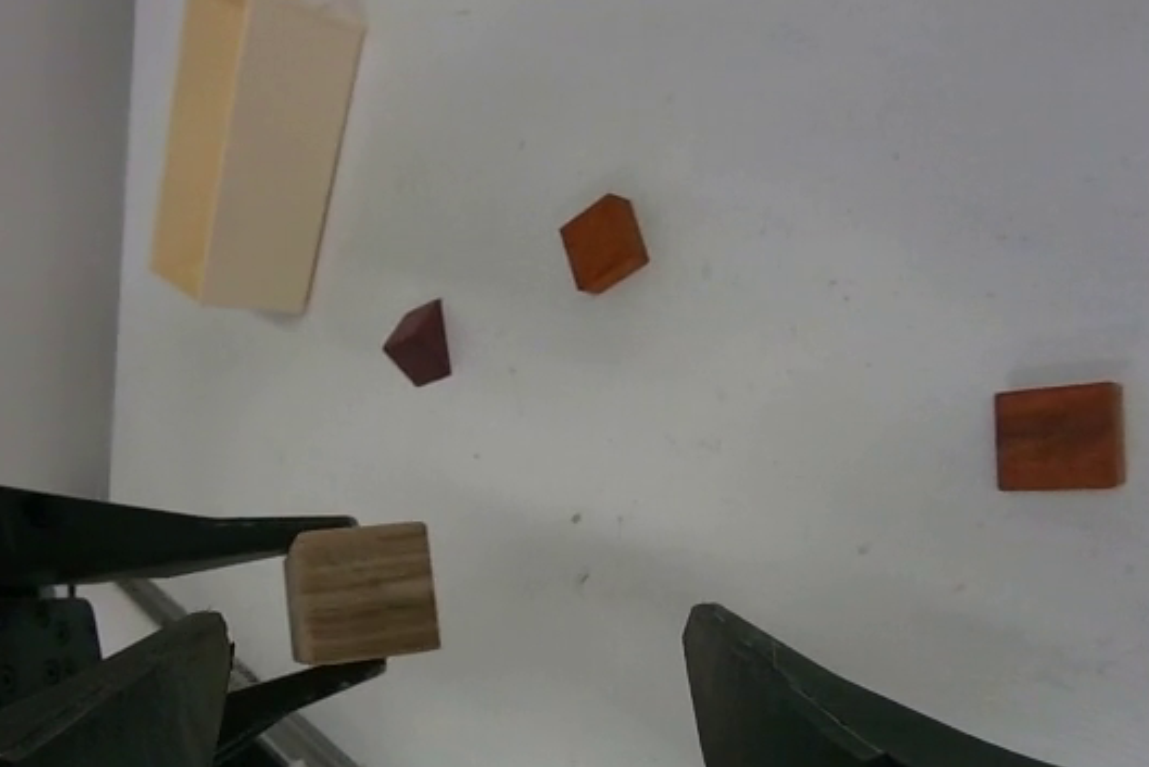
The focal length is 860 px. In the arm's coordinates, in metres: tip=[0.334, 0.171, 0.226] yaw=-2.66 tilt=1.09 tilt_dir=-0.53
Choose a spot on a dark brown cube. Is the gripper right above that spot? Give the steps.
Dark brown cube: pixel (1058, 437)
Where the gripper would land: (896, 558)
Offset right in the picture ≈ 0.051 m
Offset up in the picture ≈ 0.037 m
Picture right, in the arm's axes = (cos(yaw), sin(yaw)) = (cos(-2.66), sin(-2.66)) = (-0.886, -0.463)
Picture up, in the arm's axes = (-sin(yaw), cos(yaw)) = (0.463, -0.886)
Move = offset right × picture right + offset up × picture up = 0.051 × (-0.886, -0.463) + 0.037 × (0.463, -0.886) = (-0.028, -0.056) m
Goal = tip + move = (0.334, 0.171) + (-0.028, -0.056) = (0.306, 0.115) m
Distance to move = √((-0.028)² + (-0.056)²) = 0.063 m
Lined up (within 0.02 m)? 0.063 ≥ 0.02, so no
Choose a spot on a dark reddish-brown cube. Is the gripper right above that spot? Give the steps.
Dark reddish-brown cube: pixel (418, 346)
Where the gripper would land: (896, 558)
Offset right in the picture ≈ -0.227 m
Offset up in the picture ≈ 0.098 m
Picture right, in the arm's axes = (cos(yaw), sin(yaw)) = (cos(-2.66), sin(-2.66)) = (-0.886, -0.463)
Picture up, in the arm's axes = (-sin(yaw), cos(yaw)) = (0.463, -0.886)
Move = offset right × picture right + offset up × picture up = -0.227 × (-0.886, -0.463) + 0.098 × (0.463, -0.886) = (0.246, 0.018) m
Goal = tip + move = (0.334, 0.171) + (0.246, 0.018) = (0.580, 0.189) m
Distance to move = √(0.246² + 0.018²) = 0.247 m
Lined up (within 0.02 m)? 0.247 ≥ 0.02, so no
